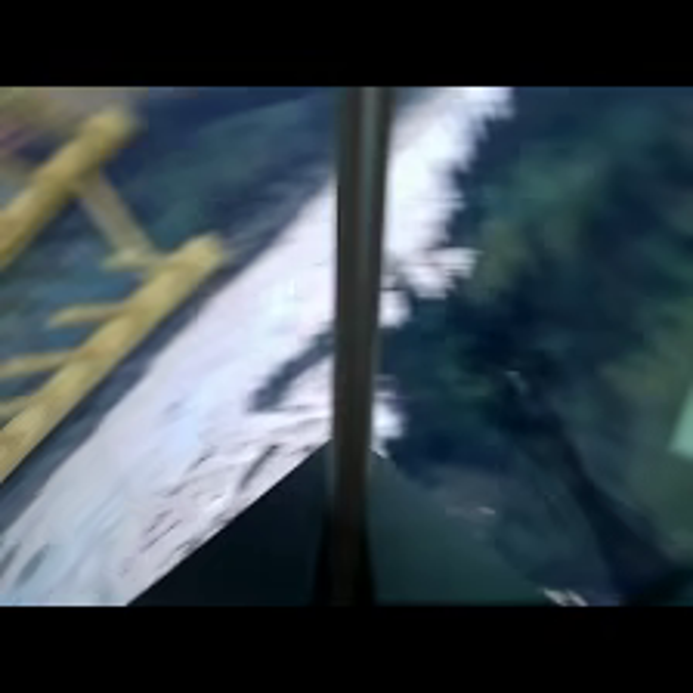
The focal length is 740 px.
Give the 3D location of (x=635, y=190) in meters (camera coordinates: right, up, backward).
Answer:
(0.154, 0.083, -0.367)

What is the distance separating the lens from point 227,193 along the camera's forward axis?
421mm

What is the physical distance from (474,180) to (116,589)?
1.090ft

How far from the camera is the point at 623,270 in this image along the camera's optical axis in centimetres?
37.0

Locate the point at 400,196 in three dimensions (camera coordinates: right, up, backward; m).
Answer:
(0.042, 0.087, -0.401)

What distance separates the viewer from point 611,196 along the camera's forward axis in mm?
370

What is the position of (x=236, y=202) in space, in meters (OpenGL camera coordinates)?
(-0.049, 0.088, -0.421)

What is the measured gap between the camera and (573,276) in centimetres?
37.6

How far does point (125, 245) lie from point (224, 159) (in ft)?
0.258

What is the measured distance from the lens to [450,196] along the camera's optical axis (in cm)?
39.3

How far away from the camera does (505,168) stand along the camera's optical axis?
0.385 m

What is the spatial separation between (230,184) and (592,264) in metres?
0.200

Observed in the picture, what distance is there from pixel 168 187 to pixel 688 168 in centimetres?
27.4

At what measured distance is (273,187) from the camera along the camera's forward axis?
16.34 inches

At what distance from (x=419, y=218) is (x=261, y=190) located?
90mm

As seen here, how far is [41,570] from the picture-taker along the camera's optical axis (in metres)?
0.488

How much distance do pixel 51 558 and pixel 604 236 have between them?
38.9 cm

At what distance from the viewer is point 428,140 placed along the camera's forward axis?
39.4 cm
